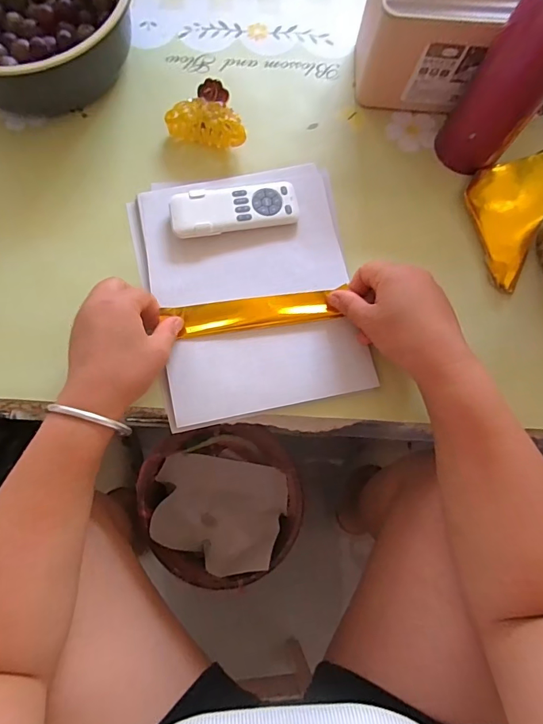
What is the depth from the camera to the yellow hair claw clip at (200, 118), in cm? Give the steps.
Edge pixels: (164, 120), (241, 120)
True span across the line of sight ≈ 8.1 cm
Span in the image = 241 - 164 = 77 px
Focal length ≈ 420 px
Distance from the camera = focal length · true span / span in the image = 420 · 8.1 / 77 = 44.2 cm
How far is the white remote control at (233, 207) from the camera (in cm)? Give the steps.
Edge pixels: (169, 216), (297, 200)
True span across the line of sight ≈ 12.8 cm
Span in the image = √((297 - 169)² + (216 - 200)²) = 129 px
Distance from the camera = focal length · true span / span in the image = 420 · 12.8 / 129 = 41.7 cm
